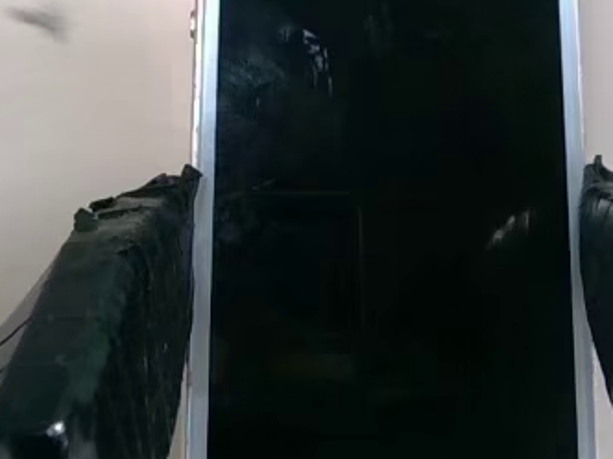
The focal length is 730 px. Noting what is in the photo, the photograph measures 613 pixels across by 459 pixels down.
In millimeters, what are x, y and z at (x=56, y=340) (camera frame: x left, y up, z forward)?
(21, -9, 62)

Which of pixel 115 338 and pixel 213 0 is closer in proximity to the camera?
pixel 115 338

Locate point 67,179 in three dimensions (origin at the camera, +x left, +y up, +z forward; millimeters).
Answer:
(34, 7, 105)

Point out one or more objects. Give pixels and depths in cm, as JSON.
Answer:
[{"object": "white smartphone", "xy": [384, 166], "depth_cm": 9.7}]

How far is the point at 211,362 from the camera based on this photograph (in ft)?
0.307

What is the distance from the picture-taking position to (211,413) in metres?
0.093

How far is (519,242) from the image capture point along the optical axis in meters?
0.097

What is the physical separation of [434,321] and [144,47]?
5.8cm

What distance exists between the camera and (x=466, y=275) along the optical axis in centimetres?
9.6

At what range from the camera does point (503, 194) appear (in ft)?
0.318

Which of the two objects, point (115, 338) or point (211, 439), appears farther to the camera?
point (211, 439)

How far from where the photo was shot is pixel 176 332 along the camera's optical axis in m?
0.086

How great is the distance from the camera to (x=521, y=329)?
96 millimetres

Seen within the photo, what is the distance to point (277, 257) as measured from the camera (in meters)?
0.095

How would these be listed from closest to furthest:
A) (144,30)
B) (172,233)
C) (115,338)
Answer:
(115,338) → (172,233) → (144,30)

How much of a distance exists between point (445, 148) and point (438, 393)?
1.25 inches

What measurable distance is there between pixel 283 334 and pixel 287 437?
1.3cm

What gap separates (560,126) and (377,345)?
0.038 m
